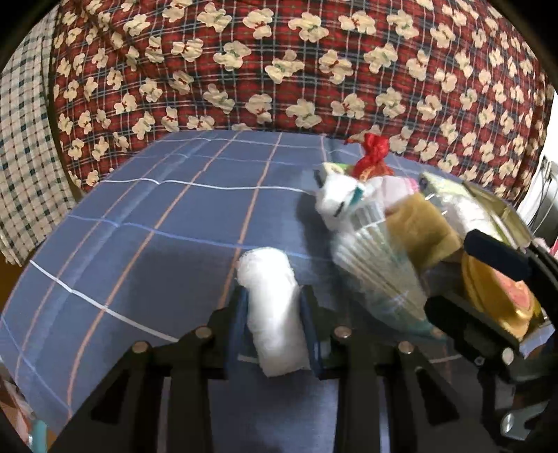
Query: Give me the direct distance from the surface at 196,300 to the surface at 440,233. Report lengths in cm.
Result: 18.6
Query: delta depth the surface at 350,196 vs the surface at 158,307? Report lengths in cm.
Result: 3.6
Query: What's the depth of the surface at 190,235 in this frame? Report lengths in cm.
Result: 19.0
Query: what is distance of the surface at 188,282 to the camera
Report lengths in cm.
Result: 15.3
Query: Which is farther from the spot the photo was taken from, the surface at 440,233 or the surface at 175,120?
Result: surface at 175,120
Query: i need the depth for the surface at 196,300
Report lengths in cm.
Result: 14.2
